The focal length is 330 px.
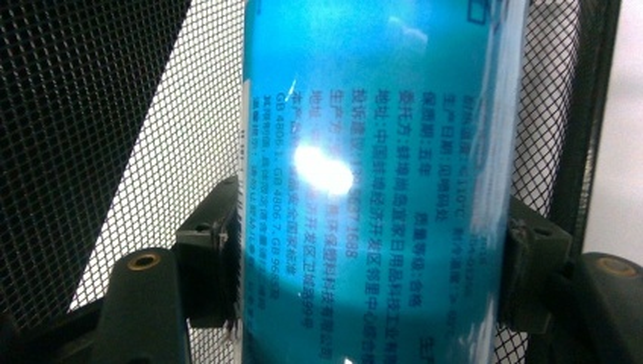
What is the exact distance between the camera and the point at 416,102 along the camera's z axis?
0.051m

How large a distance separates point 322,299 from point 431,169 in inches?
1.11

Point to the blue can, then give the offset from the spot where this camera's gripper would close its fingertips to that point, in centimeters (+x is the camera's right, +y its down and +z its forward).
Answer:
[379, 152], offset (0.0, -1.1, -6.1)

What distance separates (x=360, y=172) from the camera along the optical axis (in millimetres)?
53

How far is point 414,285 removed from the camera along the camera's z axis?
0.055 metres

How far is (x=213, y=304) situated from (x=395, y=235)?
0.147 ft

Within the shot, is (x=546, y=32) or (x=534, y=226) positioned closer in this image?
(x=534, y=226)

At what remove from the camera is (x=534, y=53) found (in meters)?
0.157

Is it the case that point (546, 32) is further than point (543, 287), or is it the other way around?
point (546, 32)

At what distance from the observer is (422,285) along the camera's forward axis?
5.5 cm

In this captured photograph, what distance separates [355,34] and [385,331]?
0.048m

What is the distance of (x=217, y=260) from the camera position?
7.0 centimetres

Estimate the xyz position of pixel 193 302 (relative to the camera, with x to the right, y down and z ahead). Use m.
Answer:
(-0.028, 0.027, 0.073)

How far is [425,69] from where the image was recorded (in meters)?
0.050

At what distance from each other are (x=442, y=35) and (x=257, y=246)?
1.84 inches

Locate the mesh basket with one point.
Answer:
(114,114)

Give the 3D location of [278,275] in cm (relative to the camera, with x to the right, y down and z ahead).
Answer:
(-0.8, 1.7, 5.9)

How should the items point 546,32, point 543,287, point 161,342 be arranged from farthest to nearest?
point 546,32 > point 543,287 > point 161,342

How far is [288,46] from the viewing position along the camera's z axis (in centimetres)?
5.4
